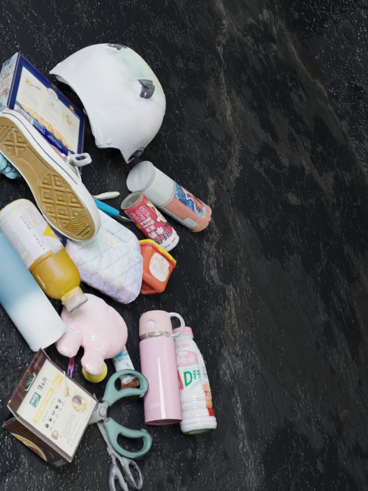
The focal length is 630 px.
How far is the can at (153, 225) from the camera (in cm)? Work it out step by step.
Edge pixels: (127, 195), (174, 248)
Actual size across the view: about 14.2 cm
Apparent size = sqrt((174 - 127)^2 + (248 - 195)^2) = 71 px
Depth = focal length * actual size / apparent size = 630 * 14.2 / 71 = 126.0 cm
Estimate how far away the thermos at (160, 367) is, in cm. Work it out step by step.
Edge pixels: (154, 310), (163, 424)
Actual size across the view: about 20.6 cm
Apparent size = sqrt((163 - 154)^2 + (424 - 310)^2) = 114 px
Depth = focal length * actual size / apparent size = 630 * 20.6 / 114 = 113.8 cm
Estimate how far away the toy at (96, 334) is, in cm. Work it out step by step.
Edge pixels: (63, 308), (118, 353)
Actual size across the view: about 11.6 cm
Apparent size = sqrt((118 - 63)^2 + (353 - 308)^2) = 71 px
Depth = focal length * actual size / apparent size = 630 * 11.6 / 71 = 102.9 cm
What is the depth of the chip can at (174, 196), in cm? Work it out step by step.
Edge pixels: (130, 170), (210, 221)
Actual size across the view: about 20.3 cm
Apparent size = sqrt((210 - 130)^2 + (221 - 170)^2) = 95 px
Depth = focal length * actual size / apparent size = 630 * 20.3 / 95 = 134.6 cm
